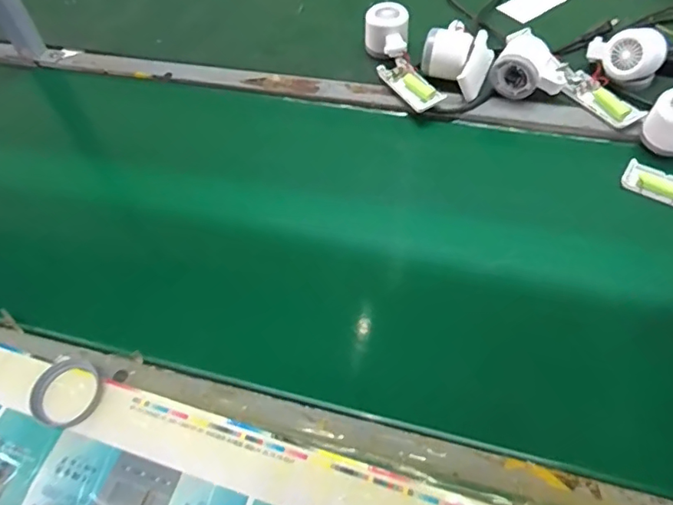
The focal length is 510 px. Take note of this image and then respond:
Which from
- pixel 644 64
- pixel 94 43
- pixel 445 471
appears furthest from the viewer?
pixel 94 43

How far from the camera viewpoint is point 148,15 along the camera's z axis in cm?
81.2

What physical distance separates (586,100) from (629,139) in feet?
0.238

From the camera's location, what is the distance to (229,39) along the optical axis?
0.774 meters

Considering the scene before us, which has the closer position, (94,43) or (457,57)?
(457,57)

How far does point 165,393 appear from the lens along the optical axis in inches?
17.90

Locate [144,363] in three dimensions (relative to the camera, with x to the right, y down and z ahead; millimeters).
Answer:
(-178, 103, 476)

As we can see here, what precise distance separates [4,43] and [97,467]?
2.344 ft

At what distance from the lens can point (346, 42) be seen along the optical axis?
74.8 cm

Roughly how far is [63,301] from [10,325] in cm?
22.1

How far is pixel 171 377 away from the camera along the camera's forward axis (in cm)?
46.3

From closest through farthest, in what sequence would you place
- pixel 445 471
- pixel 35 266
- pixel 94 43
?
pixel 445 471 < pixel 35 266 < pixel 94 43

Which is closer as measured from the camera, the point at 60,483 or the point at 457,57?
the point at 60,483

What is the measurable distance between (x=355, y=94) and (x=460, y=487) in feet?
1.629

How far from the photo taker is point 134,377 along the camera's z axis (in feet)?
1.524

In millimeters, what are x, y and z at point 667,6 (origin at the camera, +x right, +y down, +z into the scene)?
(488, -363, 755)

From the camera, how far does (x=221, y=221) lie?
29.83 inches

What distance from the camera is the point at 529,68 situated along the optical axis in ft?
2.034

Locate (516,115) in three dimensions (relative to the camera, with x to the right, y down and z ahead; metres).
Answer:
(0.227, -0.172, 0.644)

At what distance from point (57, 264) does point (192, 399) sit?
0.406 metres

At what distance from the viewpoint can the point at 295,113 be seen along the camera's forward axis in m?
0.704

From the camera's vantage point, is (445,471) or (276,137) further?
(276,137)

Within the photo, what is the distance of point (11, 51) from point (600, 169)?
2.858 feet
